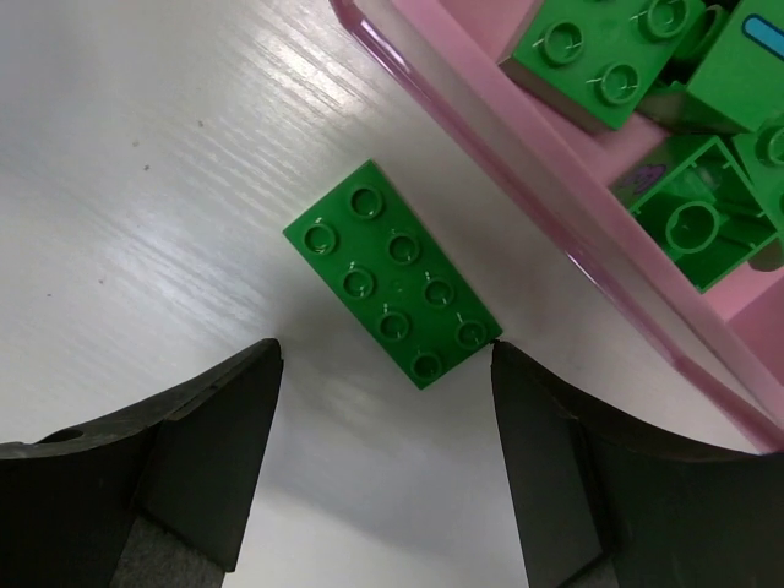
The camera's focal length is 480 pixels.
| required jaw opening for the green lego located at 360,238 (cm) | 3 |
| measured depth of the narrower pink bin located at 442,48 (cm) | 6 |
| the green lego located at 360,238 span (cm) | 6 |
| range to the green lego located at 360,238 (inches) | 5 |
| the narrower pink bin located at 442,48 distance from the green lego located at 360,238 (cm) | 8 |
